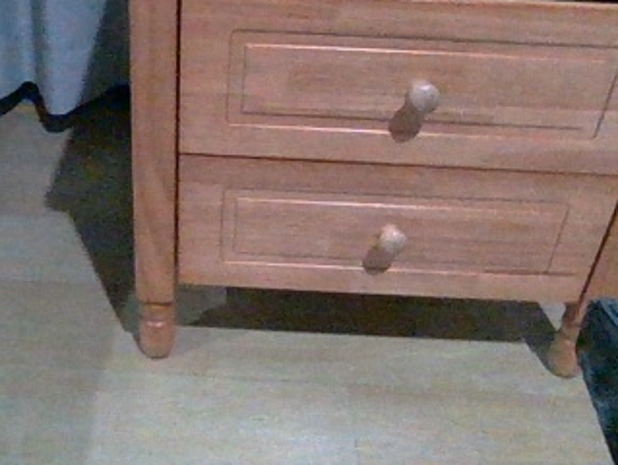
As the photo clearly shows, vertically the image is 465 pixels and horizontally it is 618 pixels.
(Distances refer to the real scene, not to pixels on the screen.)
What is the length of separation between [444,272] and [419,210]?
0.07 m

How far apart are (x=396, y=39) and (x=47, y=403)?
1.459 feet

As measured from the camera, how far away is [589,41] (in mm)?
571

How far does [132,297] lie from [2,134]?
0.40 m

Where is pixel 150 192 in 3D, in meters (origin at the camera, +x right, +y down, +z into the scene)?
(-0.128, -0.032, 0.612)

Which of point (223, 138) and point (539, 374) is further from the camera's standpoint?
point (539, 374)

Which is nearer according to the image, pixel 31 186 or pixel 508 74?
pixel 508 74

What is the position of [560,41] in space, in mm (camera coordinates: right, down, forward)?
(178, -137, 569)

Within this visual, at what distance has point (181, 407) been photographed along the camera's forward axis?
721 millimetres

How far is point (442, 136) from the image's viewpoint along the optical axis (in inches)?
23.97

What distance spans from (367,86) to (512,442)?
1.178ft

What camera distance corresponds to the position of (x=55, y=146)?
3.492 ft

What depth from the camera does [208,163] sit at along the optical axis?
61.1cm

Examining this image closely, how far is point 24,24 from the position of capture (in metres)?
0.96

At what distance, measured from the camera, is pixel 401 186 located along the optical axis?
0.64 meters

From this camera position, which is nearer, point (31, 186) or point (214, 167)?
point (214, 167)

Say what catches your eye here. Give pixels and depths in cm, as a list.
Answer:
- drawer [278,74]: 57.0 cm

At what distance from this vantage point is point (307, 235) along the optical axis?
65.5 centimetres
